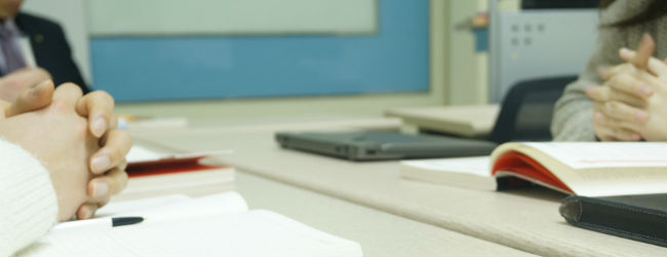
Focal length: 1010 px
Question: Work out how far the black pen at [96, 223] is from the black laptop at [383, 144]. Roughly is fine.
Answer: 0.5 metres

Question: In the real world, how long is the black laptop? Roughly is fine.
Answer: 0.3 metres

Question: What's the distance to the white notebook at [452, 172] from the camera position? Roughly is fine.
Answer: 1.2 metres

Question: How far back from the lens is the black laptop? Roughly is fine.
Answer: 1.4 metres

